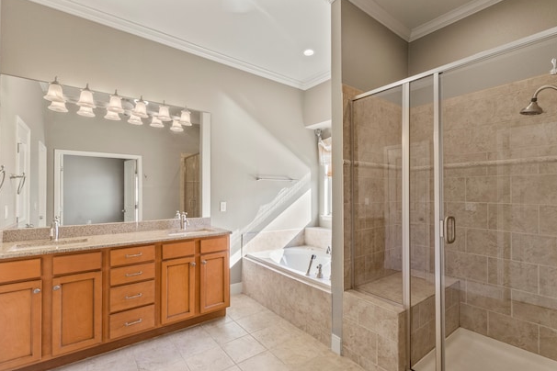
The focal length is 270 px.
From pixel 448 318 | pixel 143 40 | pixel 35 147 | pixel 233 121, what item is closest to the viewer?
pixel 448 318

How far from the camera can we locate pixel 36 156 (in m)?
2.33

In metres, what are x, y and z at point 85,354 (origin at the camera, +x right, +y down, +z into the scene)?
(-1.52, 1.33, 2.11)

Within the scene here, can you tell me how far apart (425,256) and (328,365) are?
1.09 meters

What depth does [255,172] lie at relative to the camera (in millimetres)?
3682

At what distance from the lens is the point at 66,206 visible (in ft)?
8.11

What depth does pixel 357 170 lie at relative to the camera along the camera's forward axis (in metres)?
2.33

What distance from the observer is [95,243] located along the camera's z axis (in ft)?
7.12

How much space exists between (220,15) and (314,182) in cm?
267

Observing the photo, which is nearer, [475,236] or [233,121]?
[475,236]

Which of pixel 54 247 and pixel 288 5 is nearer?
pixel 54 247

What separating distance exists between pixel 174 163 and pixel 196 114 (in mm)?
640

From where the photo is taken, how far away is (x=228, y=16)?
263 cm

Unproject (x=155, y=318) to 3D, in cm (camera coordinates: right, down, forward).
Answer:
(-108, 117, 238)

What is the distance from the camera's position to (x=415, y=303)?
1930 millimetres

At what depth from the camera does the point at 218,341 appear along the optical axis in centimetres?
238

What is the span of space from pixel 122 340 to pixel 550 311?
331cm

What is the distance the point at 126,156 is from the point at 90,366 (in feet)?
6.04

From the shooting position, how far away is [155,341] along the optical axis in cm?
238

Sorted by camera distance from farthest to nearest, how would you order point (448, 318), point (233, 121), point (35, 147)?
1. point (233, 121)
2. point (35, 147)
3. point (448, 318)

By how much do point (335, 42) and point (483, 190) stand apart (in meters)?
1.68

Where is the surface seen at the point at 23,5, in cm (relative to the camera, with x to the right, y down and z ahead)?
(-217, -153, 228)

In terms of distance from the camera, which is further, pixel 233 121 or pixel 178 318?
pixel 233 121
